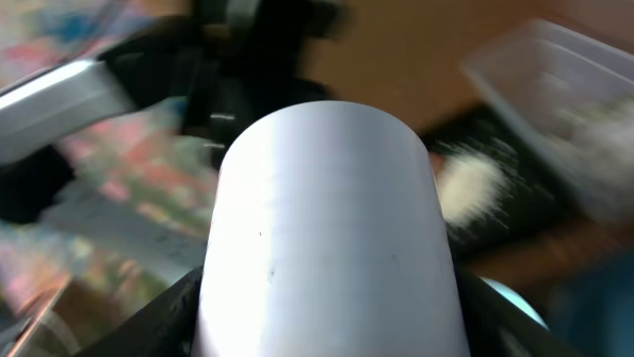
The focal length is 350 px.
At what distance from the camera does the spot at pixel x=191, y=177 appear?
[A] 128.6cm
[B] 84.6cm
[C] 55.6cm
A
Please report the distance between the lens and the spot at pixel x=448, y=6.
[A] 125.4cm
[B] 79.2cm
B
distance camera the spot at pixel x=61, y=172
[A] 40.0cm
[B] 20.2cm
A
